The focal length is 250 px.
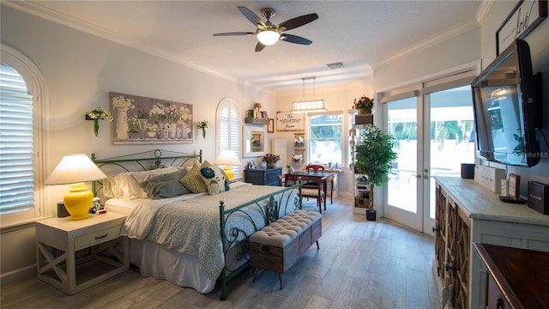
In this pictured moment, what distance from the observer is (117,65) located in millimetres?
3561

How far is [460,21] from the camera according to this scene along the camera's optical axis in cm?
316

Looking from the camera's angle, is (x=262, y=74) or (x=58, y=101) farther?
(x=262, y=74)

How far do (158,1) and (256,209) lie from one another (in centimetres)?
251

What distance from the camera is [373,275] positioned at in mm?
2840

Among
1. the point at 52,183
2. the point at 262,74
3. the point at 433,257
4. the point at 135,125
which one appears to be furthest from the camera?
the point at 262,74

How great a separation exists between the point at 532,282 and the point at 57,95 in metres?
4.14

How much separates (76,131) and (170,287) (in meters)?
2.21

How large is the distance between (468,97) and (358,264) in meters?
2.69

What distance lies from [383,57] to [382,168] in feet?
6.44

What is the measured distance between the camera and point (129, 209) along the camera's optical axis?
3.02 m

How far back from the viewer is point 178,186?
135 inches

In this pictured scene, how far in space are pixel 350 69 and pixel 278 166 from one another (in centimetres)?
327

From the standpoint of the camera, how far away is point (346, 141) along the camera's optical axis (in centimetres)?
680

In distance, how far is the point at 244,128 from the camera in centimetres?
624

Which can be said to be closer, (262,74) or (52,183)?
(52,183)

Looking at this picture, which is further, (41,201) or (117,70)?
(117,70)

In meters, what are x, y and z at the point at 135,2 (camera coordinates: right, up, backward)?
(-1.48, 1.62, -2.70)

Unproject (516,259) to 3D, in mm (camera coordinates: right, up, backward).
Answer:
(877, -380, -917)

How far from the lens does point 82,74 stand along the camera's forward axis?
3.20 metres

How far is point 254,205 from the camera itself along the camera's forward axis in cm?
299

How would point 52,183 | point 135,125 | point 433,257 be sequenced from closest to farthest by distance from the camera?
1. point 52,183
2. point 433,257
3. point 135,125

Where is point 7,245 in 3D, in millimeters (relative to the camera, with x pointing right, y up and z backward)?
(-2792, -955, -2650)
